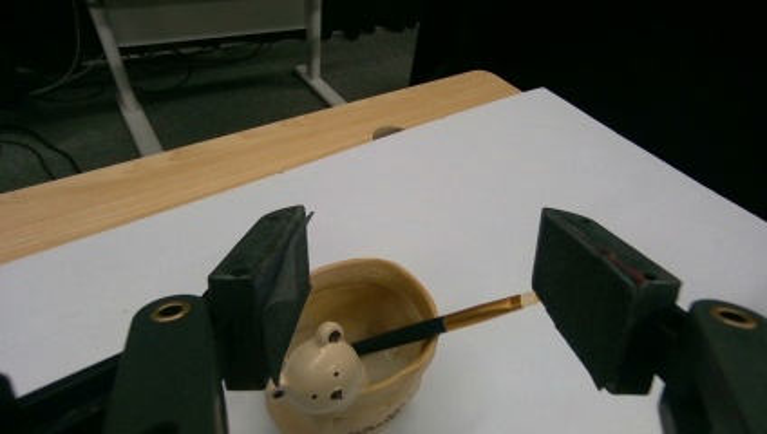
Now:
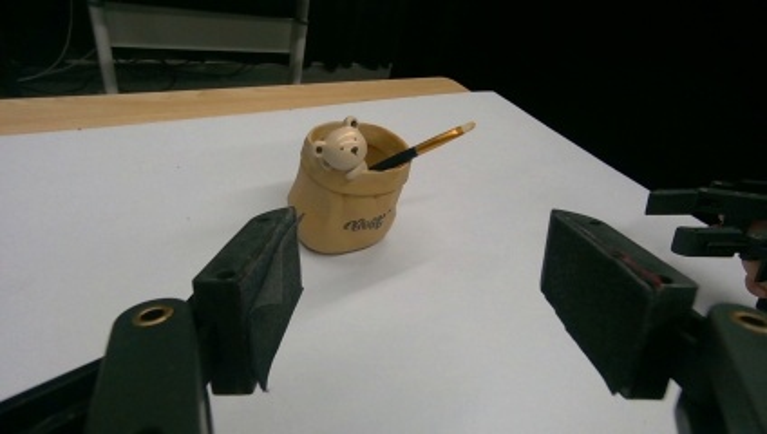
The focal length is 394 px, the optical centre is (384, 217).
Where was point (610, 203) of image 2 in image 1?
[722, 260]
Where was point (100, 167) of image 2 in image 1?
[15, 331]
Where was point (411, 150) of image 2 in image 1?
[437, 322]
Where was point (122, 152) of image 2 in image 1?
[50, 296]
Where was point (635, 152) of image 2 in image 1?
[732, 139]
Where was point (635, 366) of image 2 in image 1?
on the gripper
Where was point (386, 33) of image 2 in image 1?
out of view
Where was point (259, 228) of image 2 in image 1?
on the gripper
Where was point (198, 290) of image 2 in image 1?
on the gripper
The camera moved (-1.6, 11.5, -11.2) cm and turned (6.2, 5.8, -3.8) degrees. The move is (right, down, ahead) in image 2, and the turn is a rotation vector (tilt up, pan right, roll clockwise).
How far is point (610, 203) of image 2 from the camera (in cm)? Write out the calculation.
Same point in image 1: (722, 260)
Lens distortion: small
Without the rotation = (722, 260) rotated by (-6.2, -5.8, 3.8) degrees = (659, 319)
Shift in y = 319 - 203 = 116 px
Pixels from centre = 319 - 217 = 102 px
Depth = (focal length * move down - pixels from centre * move ahead) / shift = (394 * 11.5 - 102 * (-11.2)) / 116 = (4531 - (-1142.4)) / 116 = 5673.4 / 116 = 48.9 cm
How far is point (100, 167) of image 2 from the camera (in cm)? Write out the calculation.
Same point in image 1: (15, 331)
Lens distortion: small
Without the rotation = (15, 331) rotated by (-6.2, -5.8, 3.8) degrees = (-95, 365)
Shift in y = 365 - 167 = 198 px
Pixels from centre = 365 - 217 = 148 px
Depth = (focal length * move down - pixels from centre * move ahead) / shift = (394 * 11.5 - 148 * (-11.2)) / 198 = (4531 - (-1657.6)) / 198 = 6188.6 / 198 = 31.3 cm
